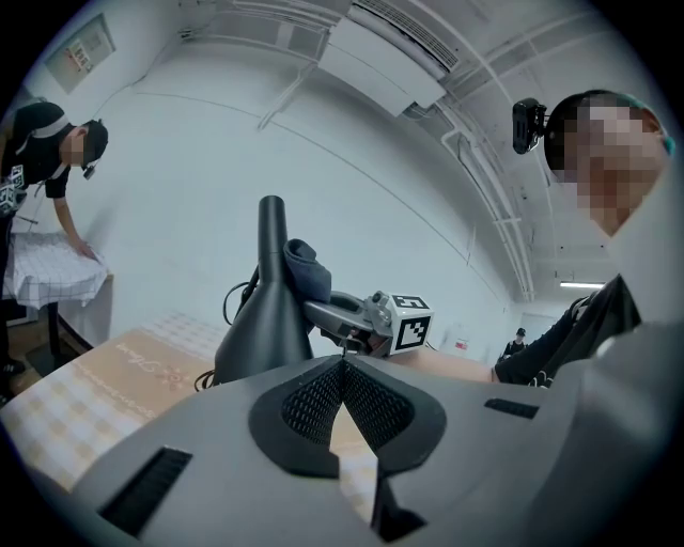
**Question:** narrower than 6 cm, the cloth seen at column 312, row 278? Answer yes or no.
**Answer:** Yes

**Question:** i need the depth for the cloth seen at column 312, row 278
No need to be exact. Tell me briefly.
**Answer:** Close to 20 cm.

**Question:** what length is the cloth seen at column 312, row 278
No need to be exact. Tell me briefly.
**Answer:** close to 9 cm

